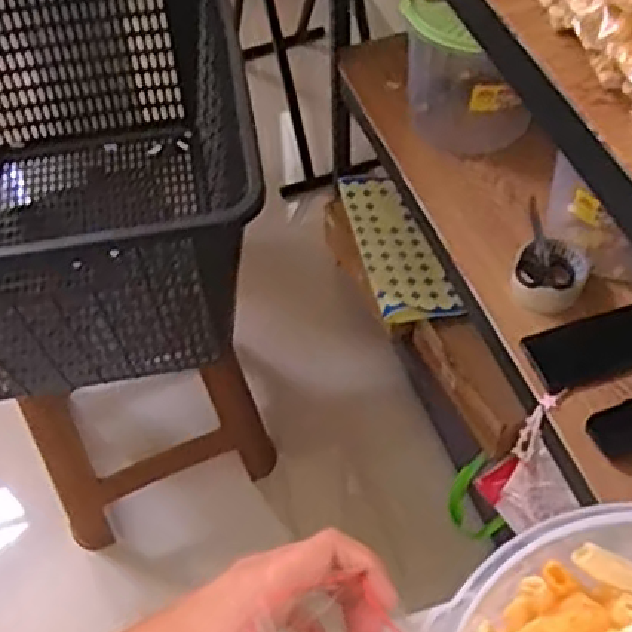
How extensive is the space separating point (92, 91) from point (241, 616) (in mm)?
1114

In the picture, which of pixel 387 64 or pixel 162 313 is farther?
pixel 387 64

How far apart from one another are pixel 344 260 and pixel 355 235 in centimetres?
6.8

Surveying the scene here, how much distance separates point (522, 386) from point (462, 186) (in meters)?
0.33

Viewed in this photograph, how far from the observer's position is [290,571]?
32.7 centimetres

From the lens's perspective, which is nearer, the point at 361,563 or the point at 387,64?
the point at 361,563

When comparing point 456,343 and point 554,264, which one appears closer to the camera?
point 554,264

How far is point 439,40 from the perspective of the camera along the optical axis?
116.5 centimetres

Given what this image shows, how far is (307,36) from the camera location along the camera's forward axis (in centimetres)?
230.9

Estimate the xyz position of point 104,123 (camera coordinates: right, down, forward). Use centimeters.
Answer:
(-33.3, -30.1, 129.9)

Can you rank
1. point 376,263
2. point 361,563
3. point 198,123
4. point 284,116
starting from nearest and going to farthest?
point 361,563, point 198,123, point 376,263, point 284,116

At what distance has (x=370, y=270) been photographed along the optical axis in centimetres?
145.9

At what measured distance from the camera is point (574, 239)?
43.44 inches

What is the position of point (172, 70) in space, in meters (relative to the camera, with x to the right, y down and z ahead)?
(-0.220, -0.376, 1.274)

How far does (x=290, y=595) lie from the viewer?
322mm

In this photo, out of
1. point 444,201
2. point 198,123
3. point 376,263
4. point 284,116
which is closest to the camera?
point 444,201

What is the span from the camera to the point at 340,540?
1.109 feet

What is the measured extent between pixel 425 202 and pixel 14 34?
0.64 metres

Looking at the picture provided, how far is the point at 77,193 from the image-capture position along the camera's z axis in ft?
4.26

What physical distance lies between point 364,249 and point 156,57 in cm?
48.4

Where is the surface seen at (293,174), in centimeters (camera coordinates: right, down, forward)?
(-5.5, -32.8, 193.6)

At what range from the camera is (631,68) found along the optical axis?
2.173ft

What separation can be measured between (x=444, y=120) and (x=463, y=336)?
0.35 metres
